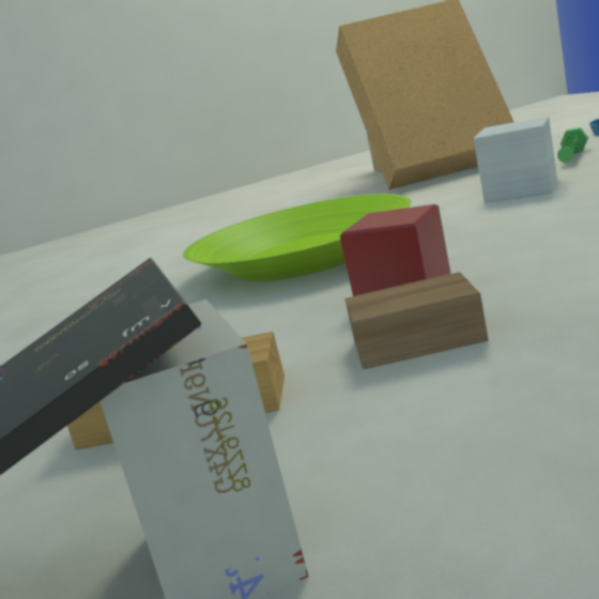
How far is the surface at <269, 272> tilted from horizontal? 39 deg
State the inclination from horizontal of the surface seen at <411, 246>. 90 deg
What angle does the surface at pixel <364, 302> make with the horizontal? 0 deg
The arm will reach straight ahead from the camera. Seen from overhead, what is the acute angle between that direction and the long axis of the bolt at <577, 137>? 29 deg
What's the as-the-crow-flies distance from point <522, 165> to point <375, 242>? 19.6 cm
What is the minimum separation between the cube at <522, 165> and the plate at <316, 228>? 5.8 cm
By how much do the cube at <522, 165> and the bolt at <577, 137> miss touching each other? 3.8 cm
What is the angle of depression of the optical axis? 16 deg
